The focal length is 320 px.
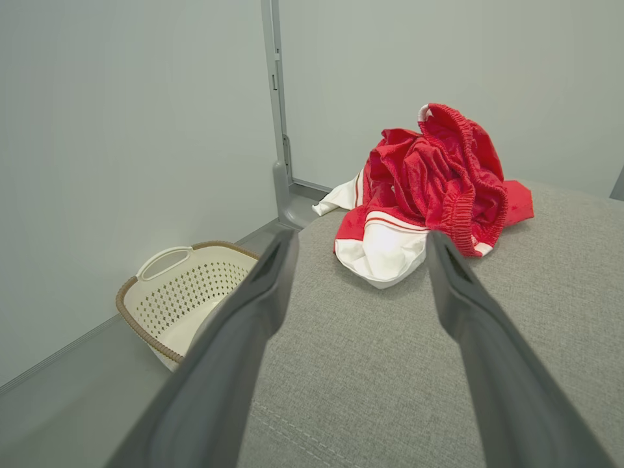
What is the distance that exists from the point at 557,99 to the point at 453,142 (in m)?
0.53

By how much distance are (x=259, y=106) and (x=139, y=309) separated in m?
0.50

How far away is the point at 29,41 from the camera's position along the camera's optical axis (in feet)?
1.40

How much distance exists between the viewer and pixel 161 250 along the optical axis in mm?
676

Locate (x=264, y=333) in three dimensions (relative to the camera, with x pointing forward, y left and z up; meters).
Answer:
(0.083, 0.012, -0.025)

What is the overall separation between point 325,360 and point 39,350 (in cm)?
56.1

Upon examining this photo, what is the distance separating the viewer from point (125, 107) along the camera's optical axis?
1.786 feet

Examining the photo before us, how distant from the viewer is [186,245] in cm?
71.9

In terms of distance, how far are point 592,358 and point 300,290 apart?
0.23 meters

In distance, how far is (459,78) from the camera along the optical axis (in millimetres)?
716

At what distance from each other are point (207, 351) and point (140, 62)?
61.6cm

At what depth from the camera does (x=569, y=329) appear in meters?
0.22

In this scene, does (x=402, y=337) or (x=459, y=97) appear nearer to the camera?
(x=402, y=337)

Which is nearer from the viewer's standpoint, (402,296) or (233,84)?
(402,296)

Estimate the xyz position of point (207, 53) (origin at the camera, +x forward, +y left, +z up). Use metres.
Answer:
(0.620, 0.199, 0.346)

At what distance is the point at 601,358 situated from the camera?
20.4 cm

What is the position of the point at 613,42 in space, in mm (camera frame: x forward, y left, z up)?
(517, -582, 373)

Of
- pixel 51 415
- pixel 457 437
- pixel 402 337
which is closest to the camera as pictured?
pixel 457 437

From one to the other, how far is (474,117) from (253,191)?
58.1 centimetres

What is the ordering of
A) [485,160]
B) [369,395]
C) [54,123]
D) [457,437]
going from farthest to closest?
[54,123], [485,160], [369,395], [457,437]

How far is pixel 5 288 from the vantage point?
1.637 ft

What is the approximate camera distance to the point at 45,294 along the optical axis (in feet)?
1.77

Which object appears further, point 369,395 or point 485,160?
point 485,160
